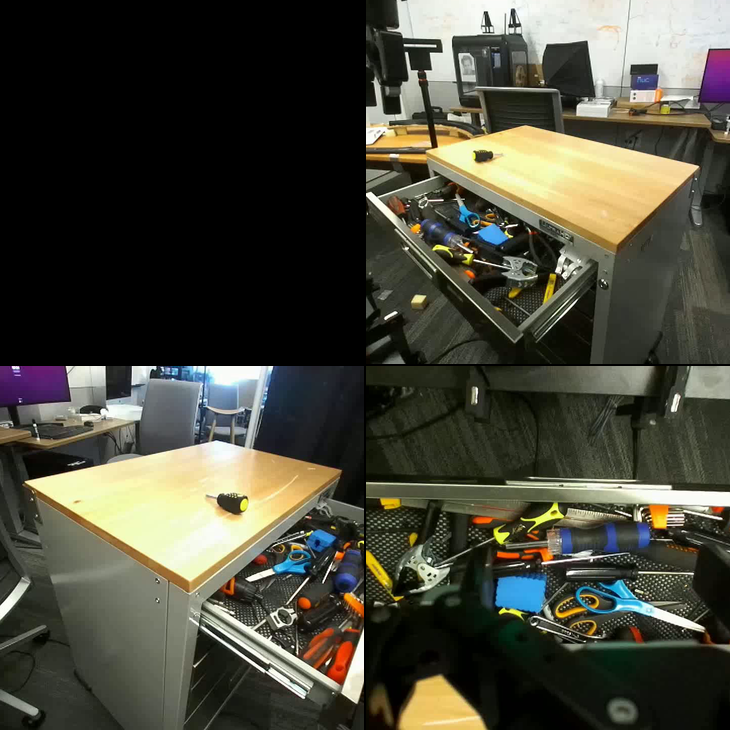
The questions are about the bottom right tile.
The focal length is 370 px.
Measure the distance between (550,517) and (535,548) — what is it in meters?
0.052

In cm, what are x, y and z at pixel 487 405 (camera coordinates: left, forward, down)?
(8.5, 52.0, -20.0)

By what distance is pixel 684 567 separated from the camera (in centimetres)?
55.8

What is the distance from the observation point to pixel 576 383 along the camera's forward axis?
0.497 meters

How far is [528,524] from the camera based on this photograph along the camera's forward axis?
504 millimetres

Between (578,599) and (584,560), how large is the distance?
0.202 ft

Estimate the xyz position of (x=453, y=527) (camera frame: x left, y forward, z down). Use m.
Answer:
(0.129, 0.503, -0.028)

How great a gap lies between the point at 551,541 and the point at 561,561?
0.042 meters

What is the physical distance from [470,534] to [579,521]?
156mm

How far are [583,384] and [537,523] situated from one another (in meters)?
0.194

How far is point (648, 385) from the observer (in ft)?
1.643

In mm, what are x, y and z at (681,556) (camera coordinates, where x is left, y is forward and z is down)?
(-195, 545, 13)

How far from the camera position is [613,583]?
0.563 m

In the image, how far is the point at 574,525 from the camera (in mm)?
518

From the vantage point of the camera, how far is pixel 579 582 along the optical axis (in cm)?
56.2

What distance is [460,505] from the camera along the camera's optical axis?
1.605 feet

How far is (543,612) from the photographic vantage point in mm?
576

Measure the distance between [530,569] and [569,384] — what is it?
0.847ft
